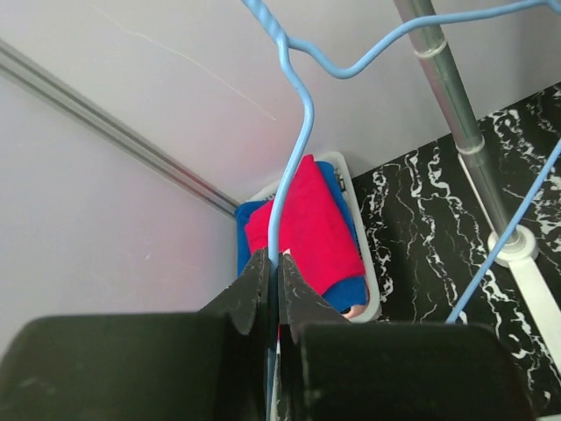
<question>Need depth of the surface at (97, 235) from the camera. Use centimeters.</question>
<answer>Its depth is about 53.2 centimetres.</answer>
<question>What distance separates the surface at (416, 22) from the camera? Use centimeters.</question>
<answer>Roughly 21.8 centimetres.</answer>
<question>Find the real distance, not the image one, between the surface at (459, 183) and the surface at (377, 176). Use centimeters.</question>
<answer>The distance is about 16.6 centimetres.</answer>
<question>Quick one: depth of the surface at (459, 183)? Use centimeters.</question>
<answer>58.7 centimetres from the camera.</answer>
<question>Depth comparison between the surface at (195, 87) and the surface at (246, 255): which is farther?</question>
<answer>The surface at (246, 255) is further away.</answer>
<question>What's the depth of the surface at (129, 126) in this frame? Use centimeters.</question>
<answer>61.7 centimetres.</answer>
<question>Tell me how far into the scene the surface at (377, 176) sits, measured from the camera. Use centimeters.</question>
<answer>That's 71.0 centimetres.</answer>
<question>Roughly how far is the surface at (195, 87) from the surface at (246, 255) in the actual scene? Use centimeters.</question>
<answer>32.7 centimetres or so.</answer>
